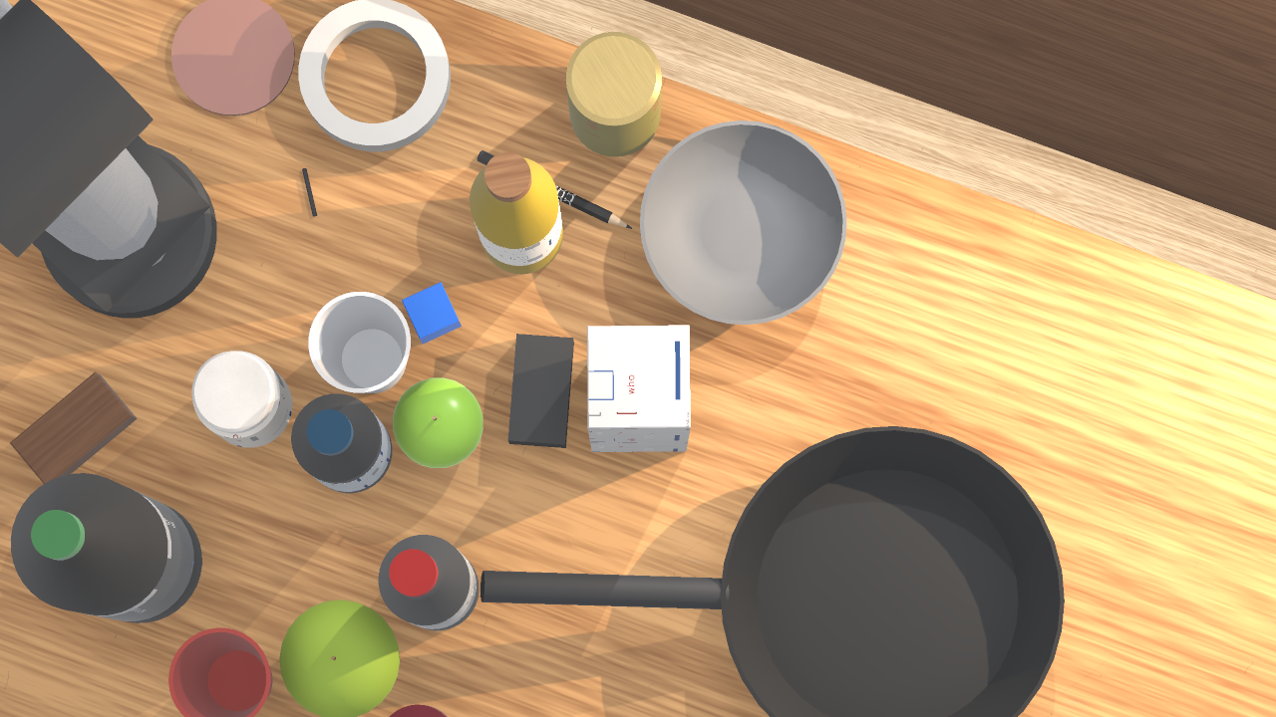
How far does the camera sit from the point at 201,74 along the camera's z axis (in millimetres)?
2154

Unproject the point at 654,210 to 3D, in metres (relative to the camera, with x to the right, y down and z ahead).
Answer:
(0.012, -0.106, 2.119)

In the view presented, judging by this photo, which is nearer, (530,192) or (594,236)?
(530,192)

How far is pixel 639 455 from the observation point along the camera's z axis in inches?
83.64

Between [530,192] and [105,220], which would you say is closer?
[105,220]

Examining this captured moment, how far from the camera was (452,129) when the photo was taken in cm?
215.3

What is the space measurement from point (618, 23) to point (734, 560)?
3.688ft

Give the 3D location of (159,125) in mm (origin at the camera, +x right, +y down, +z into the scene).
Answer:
(-348, -169, 2154)

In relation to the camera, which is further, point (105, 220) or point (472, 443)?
point (472, 443)

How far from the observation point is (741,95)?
3.074 meters

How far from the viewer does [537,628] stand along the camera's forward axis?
210.9 centimetres

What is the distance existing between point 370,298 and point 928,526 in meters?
0.430

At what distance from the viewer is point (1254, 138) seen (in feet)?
9.002

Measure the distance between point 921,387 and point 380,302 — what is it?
396mm

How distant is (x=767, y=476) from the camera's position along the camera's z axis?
6.964ft

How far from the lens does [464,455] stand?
2.085m

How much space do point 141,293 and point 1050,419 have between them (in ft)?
2.150
